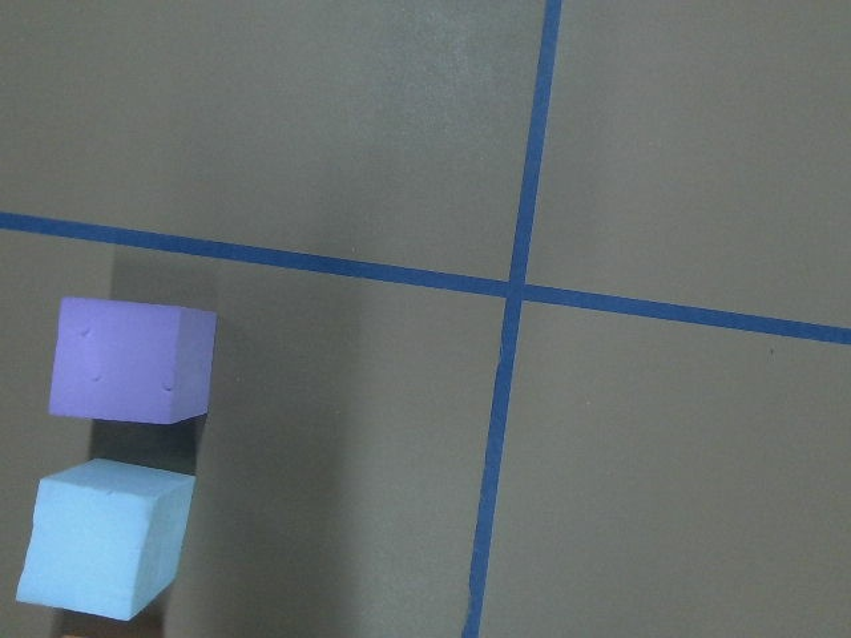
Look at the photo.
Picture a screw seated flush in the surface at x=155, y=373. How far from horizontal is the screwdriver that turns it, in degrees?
89

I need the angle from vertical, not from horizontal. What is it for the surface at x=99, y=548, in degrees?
87

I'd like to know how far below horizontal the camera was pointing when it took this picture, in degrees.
87

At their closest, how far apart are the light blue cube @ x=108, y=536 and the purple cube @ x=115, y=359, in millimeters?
30

